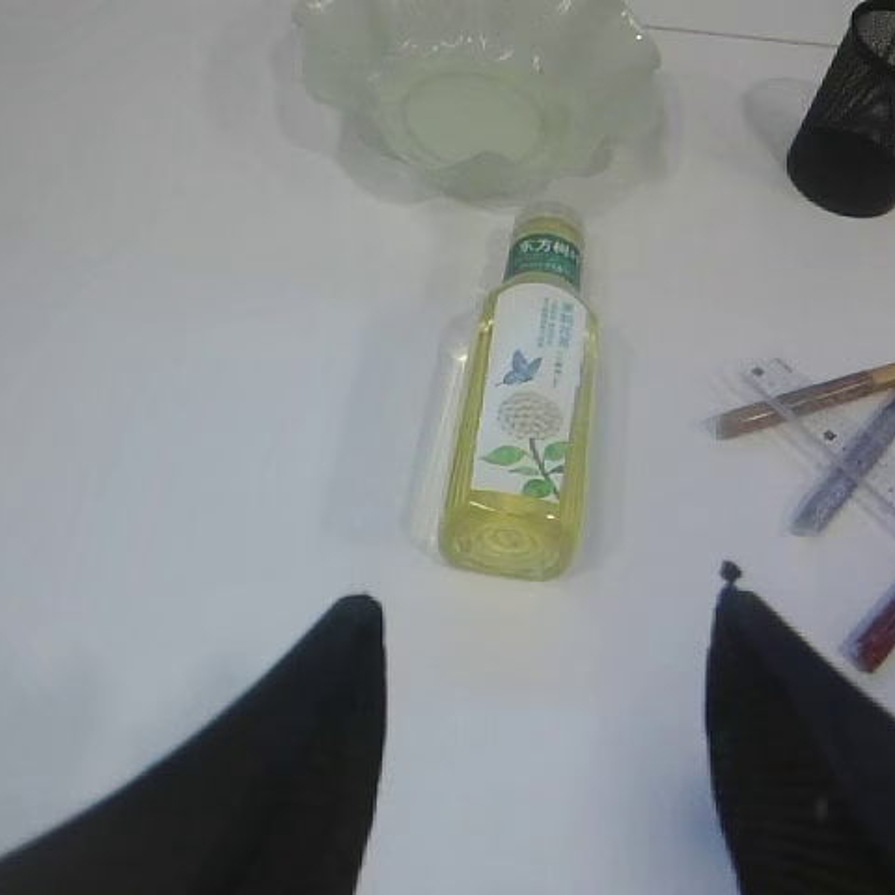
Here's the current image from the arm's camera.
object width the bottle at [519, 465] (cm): 5.7
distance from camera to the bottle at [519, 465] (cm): 37.9
